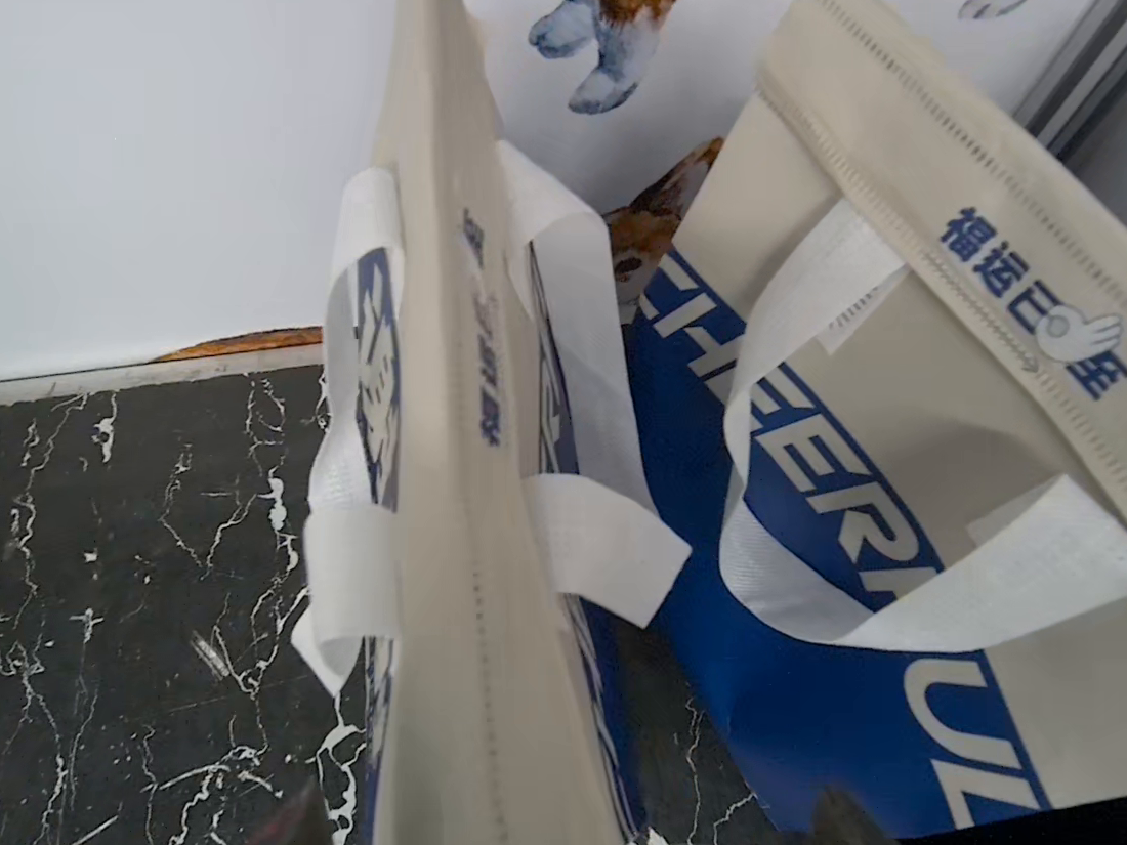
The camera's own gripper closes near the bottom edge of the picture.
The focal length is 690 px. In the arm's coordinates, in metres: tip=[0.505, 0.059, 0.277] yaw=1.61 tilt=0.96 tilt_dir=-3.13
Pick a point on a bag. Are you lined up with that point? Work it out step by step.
Bag: pixel (1050, 577)
Where the gripper would land if it went straight down: (577, 822)
Error right in the picture ≈ 0.113 m
Error up in the picture ≈ 0.049 m
Picture right, in the arm's axes = (cos(yaw), sin(yaw)) = (cos(1.61), sin(1.61)) = (-0.039, 0.999)
Picture up, in the arm's axes = (-sin(yaw), cos(yaw)) = (-0.999, -0.039)
Move = error right × picture right + error up × picture up = 0.113 × (-0.039, 0.999) + 0.049 × (-0.999, -0.039) = (-0.053, 0.111) m
New position = tip + move = (0.505, 0.059) + (-0.053, 0.111) = (0.452, 0.170) m
Distance to move = √((-0.053)² + 0.111²) = 0.123 m
Lined up (within 0.02 m)? 0.123 ≥ 0.02, so no
